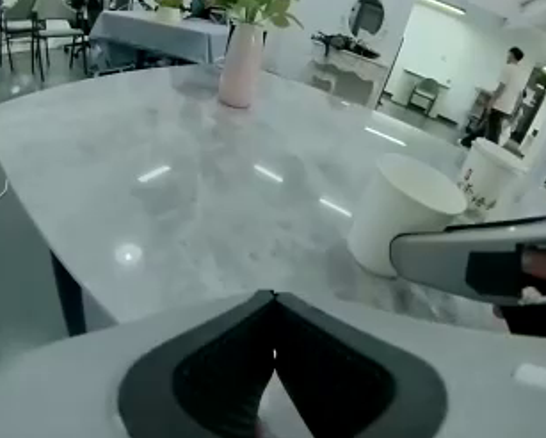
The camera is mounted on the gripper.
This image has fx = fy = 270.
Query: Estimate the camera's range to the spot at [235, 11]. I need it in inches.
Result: 11.6
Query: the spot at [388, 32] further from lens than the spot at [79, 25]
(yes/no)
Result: Yes.
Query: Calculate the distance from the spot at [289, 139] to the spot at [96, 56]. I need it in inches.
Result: 62.4
